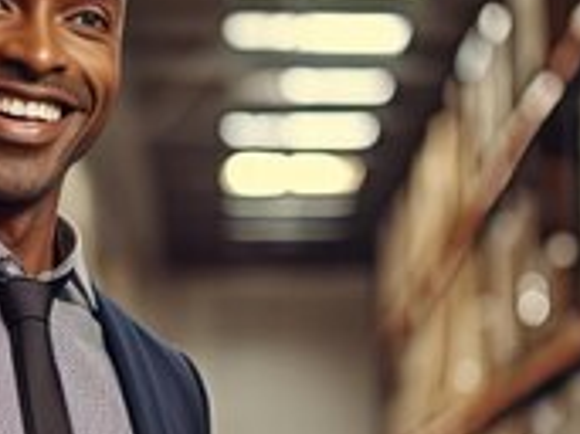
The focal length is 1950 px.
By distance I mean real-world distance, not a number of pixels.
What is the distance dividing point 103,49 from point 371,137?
1513cm

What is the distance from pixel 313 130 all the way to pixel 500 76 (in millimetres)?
5868

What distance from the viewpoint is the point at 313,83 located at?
15455 millimetres

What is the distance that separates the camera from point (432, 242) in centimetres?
1462

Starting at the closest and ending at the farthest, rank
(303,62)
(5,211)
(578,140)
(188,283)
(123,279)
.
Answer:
(5,211) < (578,140) < (303,62) < (123,279) < (188,283)

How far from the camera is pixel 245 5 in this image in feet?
43.6

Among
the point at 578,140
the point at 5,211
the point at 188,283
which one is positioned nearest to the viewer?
the point at 5,211

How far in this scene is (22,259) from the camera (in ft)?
6.69

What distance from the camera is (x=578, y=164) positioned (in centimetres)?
944

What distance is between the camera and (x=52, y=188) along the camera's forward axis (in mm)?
2018

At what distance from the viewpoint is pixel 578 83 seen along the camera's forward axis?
31.1ft

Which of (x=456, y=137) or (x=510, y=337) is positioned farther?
(x=456, y=137)

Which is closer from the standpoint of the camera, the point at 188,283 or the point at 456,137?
the point at 456,137

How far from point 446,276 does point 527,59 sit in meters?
4.00

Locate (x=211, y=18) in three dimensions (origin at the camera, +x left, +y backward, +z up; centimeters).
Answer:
(55, -1374, 138)

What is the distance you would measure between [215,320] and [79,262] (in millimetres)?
20386

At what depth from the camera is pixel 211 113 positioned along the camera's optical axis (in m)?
16.3

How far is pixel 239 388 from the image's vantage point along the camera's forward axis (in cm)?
2212

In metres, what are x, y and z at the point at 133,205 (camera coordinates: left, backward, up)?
(1.39, -17.28, 0.11)

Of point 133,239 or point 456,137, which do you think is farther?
point 133,239

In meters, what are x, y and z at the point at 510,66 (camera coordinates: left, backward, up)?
(-1.19, -10.78, 0.82)

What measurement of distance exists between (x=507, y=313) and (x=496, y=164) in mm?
846

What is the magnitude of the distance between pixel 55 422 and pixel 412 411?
582 inches
